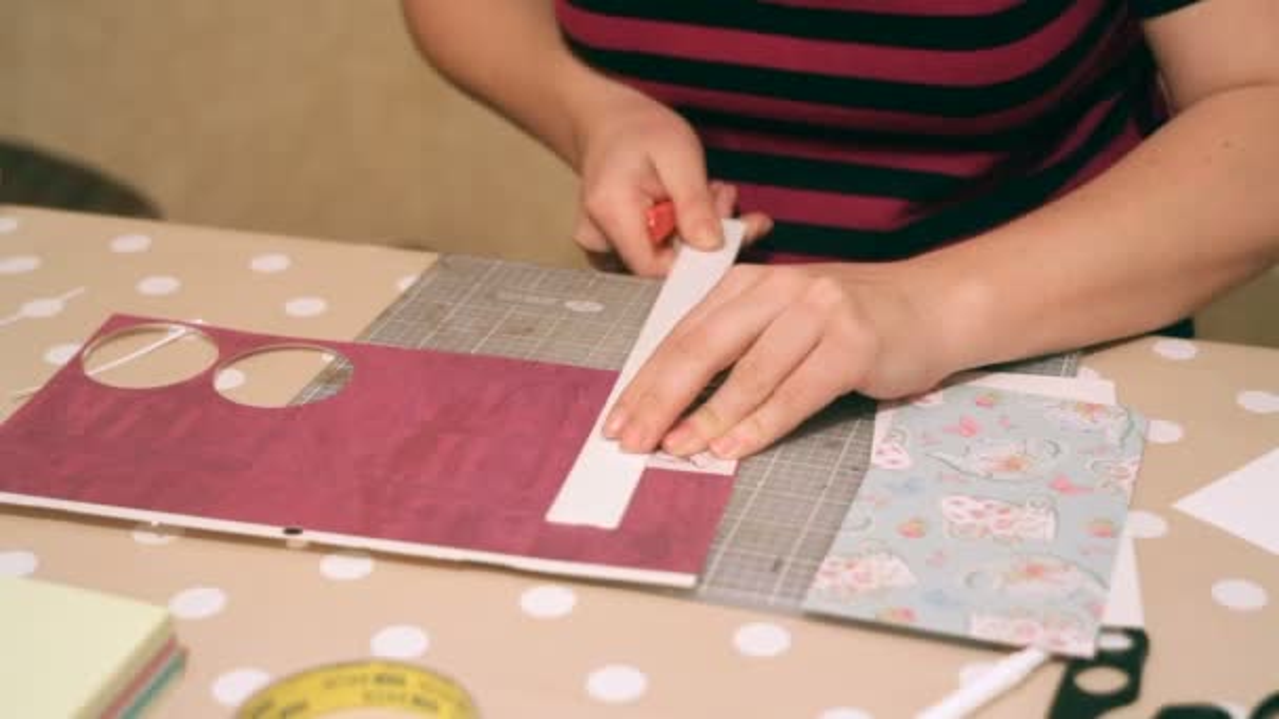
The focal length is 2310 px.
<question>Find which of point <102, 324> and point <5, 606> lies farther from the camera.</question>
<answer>That's point <102, 324>.</answer>
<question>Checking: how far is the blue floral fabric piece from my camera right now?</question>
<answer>The depth is 4.0 ft.</answer>
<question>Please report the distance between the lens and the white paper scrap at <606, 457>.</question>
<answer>The depth is 4.2 ft.</answer>
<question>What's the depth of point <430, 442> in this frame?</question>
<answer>Approximately 4.2 ft.</answer>
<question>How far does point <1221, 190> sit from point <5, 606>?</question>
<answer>Somewhere around 2.5 ft.</answer>
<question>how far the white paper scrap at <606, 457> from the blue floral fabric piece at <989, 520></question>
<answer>Just about 0.7 ft.</answer>
